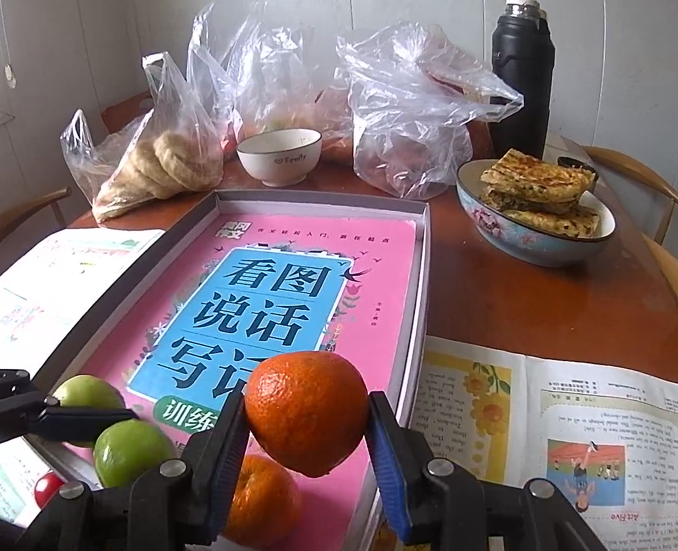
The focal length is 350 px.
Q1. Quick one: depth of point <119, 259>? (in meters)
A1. 0.339

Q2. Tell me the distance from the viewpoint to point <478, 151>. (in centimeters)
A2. 46.6

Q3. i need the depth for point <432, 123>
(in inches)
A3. 13.0

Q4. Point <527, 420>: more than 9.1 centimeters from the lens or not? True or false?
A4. True.

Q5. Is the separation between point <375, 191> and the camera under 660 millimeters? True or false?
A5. True.

